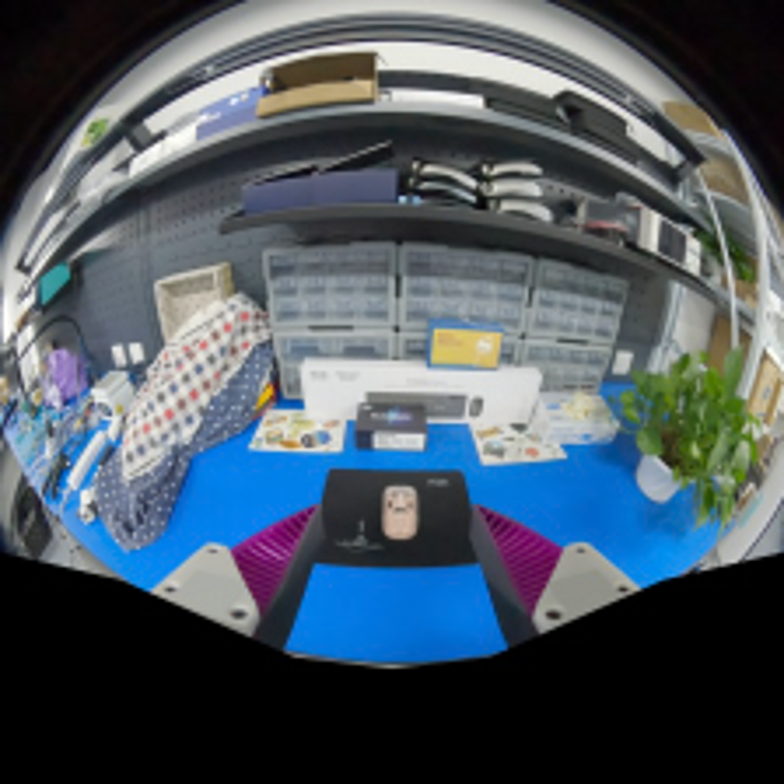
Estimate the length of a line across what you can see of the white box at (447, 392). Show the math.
True size ≈ 53.9 cm
Endpoints: (301, 387), (536, 395)
Apparent size = √((536 − 301)² + (395 − 387)²) = 235 px
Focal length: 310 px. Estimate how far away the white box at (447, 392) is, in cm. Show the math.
Depth = focal length × true size ÷ apparent size = 310 × 53.9 ÷ 235 = 71.1 cm
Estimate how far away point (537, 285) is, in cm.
58.7
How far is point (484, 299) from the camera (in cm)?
61.9
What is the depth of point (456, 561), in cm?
40.8
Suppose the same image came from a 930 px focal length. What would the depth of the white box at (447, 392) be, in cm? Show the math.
Depth = focal length × true size ÷ apparent size = 930 × 53.9 ÷ 235 = 213.3 cm
